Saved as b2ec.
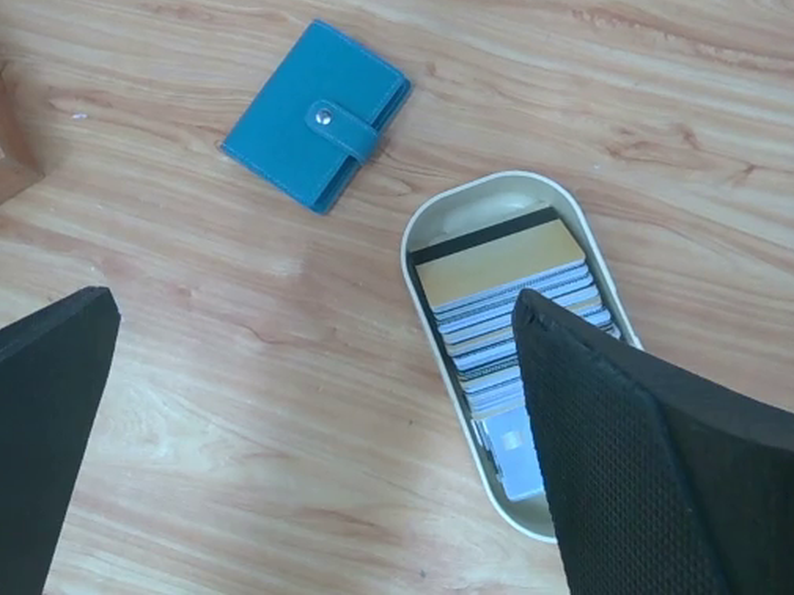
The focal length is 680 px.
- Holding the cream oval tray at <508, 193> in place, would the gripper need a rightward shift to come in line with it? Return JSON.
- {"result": true}
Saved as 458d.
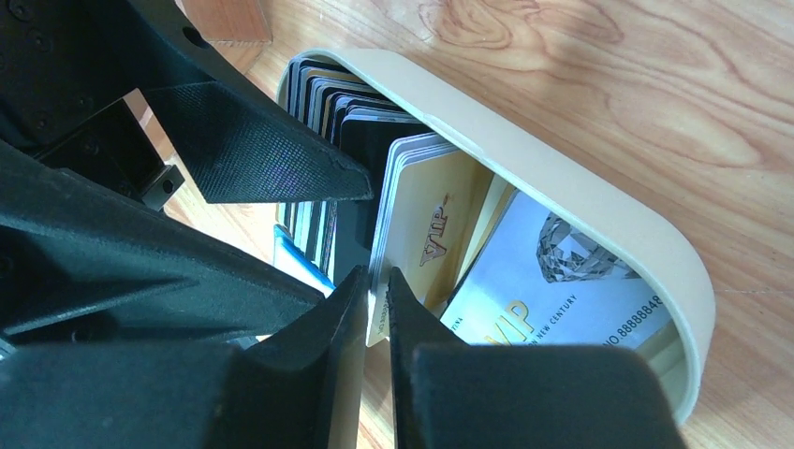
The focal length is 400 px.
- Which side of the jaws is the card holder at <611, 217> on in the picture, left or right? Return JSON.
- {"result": "right"}
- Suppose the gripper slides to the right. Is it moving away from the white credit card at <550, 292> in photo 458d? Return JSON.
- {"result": false}
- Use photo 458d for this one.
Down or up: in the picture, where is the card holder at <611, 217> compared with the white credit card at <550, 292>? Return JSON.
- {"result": "up"}
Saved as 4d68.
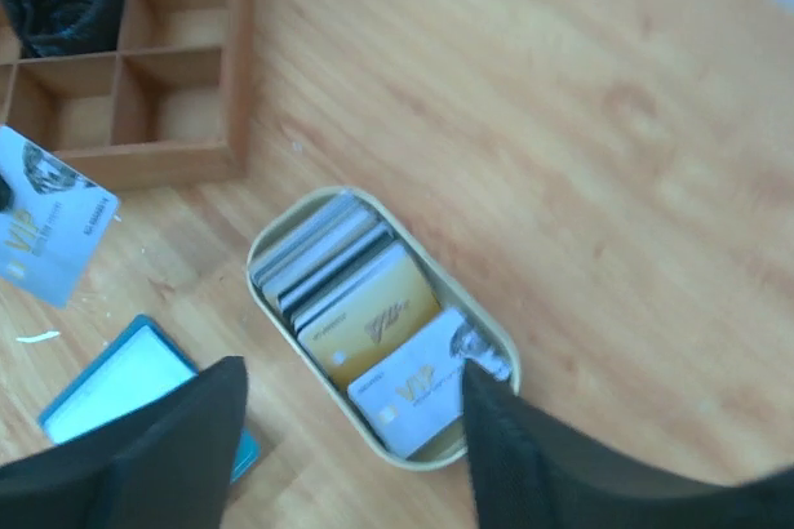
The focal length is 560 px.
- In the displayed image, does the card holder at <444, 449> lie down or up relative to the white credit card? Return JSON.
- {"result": "down"}
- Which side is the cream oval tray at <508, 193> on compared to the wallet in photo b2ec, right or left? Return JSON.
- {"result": "right"}
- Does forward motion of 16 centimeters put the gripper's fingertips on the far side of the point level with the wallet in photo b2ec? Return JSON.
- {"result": false}
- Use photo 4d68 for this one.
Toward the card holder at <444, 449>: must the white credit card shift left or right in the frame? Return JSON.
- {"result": "right"}
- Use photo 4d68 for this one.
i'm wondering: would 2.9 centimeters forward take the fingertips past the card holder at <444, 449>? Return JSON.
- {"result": false}
